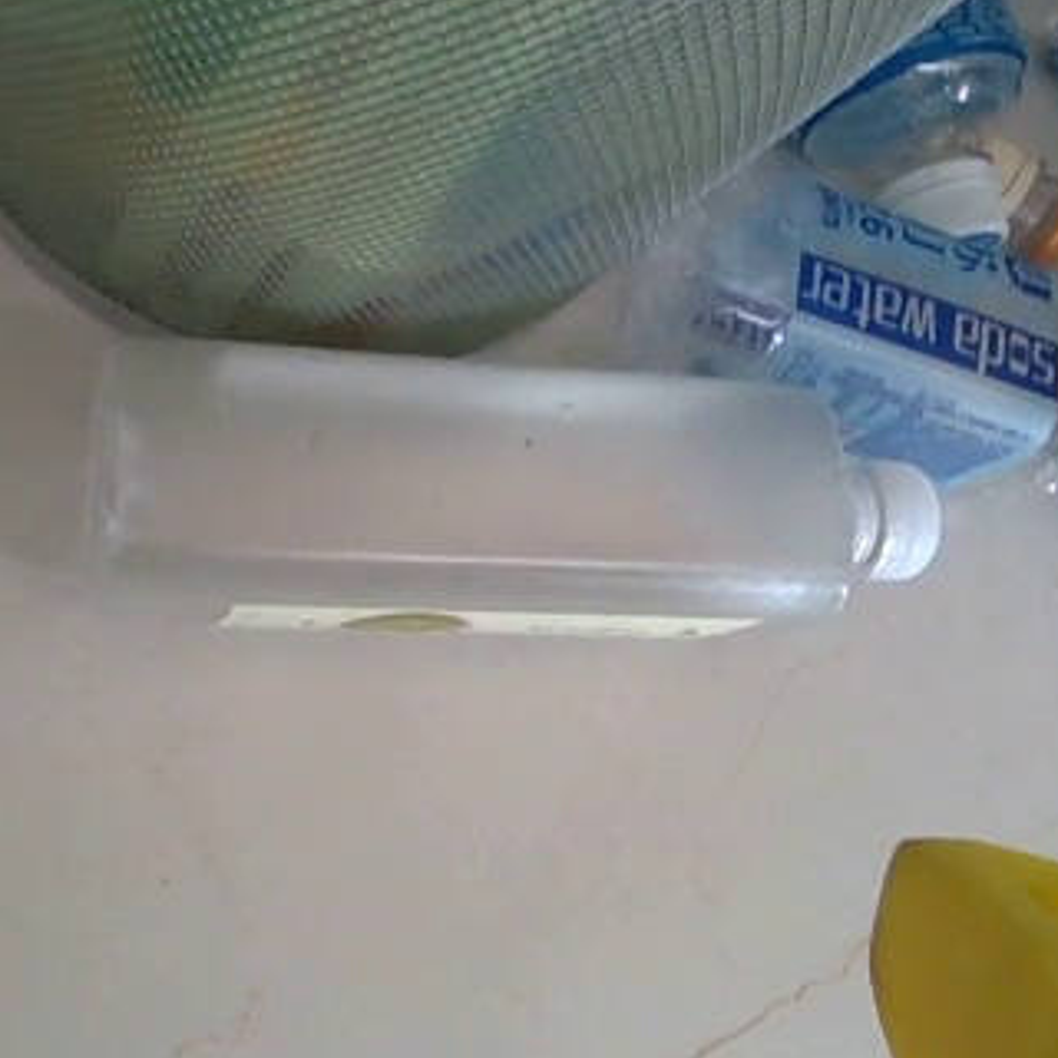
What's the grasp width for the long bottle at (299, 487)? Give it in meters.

Approx. 0.061 meters

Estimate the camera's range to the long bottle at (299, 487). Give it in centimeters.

Approx. 28.6 centimeters

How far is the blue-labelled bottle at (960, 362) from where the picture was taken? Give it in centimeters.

Approx. 31.5 centimeters

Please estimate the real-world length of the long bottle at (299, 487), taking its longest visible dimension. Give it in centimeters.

Approx. 20.2 centimeters

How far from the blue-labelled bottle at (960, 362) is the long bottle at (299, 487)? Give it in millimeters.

Approx. 165 millimeters

